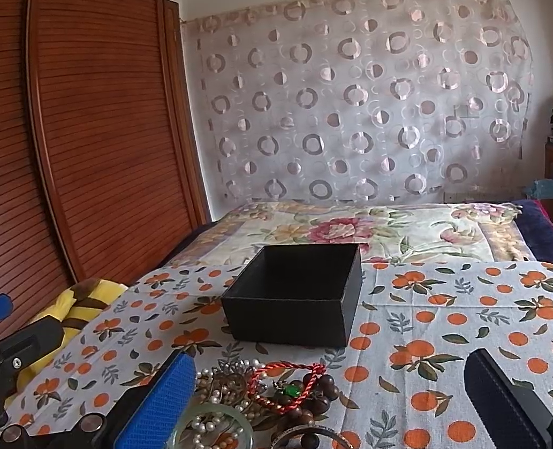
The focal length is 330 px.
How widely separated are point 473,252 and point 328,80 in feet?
5.041

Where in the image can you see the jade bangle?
(213,444)

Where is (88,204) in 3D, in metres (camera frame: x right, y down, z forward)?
(-0.628, -0.083, 0.970)

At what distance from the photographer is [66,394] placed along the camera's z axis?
0.294 metres

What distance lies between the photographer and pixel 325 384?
24.8 cm

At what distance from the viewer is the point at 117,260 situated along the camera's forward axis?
1.079 meters

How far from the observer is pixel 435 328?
0.964ft

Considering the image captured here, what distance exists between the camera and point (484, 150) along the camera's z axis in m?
1.791

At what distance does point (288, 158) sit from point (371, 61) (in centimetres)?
87.7

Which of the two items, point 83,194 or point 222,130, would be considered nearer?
point 83,194

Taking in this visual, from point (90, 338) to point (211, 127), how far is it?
2186mm

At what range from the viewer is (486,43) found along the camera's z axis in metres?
1.550

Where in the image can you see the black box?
(298, 294)

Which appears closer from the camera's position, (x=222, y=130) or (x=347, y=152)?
(x=347, y=152)

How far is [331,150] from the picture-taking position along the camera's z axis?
85.54 inches

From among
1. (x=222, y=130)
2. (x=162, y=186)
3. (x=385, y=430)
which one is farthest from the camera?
(x=222, y=130)

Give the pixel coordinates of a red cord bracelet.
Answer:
(287, 382)

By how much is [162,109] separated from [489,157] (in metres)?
1.918

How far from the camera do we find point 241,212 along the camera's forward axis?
63.66 inches

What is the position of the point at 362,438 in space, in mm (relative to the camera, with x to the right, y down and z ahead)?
(58, 156, 199)
